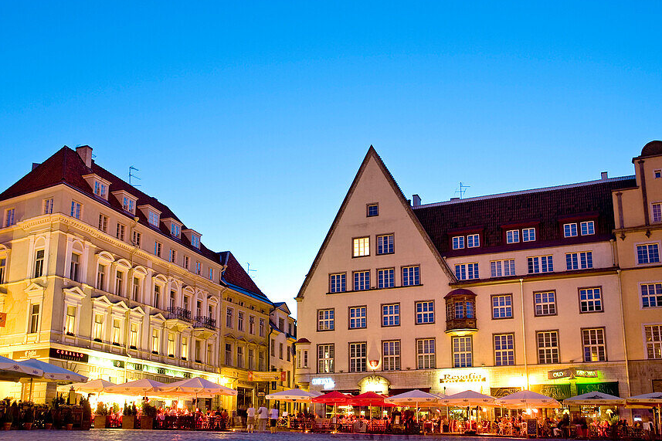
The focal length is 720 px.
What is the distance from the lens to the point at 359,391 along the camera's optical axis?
169 feet

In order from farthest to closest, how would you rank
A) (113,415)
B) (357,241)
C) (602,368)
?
(357,241) > (602,368) > (113,415)

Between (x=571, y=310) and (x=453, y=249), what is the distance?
9.78m

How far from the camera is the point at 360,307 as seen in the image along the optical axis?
5319cm

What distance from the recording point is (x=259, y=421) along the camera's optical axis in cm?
4141

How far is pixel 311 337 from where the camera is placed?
5452 centimetres

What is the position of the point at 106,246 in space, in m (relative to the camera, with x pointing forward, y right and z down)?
(49.74, -15.56, 1.82)

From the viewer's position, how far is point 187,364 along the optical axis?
57.4m

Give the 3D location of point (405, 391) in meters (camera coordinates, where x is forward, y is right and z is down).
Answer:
(50.38, 5.21, 12.05)

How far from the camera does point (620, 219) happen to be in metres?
47.5

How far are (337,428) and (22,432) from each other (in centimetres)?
2045

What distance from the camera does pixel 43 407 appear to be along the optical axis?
32.8 meters

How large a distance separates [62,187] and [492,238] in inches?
1180

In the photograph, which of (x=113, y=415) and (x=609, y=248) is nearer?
(x=113, y=415)

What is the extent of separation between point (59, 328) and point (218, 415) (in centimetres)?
1173

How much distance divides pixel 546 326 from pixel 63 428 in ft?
100

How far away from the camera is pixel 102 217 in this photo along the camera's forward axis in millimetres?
49758

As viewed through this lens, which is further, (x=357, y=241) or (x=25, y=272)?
(x=357, y=241)

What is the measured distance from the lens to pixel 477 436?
38.8 m

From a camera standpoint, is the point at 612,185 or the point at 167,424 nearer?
the point at 167,424

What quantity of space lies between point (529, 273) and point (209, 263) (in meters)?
28.1

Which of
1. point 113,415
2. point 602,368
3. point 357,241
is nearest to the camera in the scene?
point 113,415

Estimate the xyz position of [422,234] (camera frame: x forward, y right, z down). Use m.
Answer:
(52.75, 6.72, 1.03)
